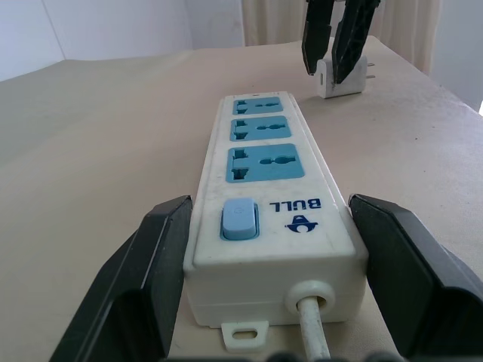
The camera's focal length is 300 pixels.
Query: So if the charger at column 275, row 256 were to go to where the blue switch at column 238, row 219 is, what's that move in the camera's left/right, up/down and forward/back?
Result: Left: 11 mm, up: 10 mm, forward: 11 mm.
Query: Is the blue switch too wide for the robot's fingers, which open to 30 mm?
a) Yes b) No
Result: b
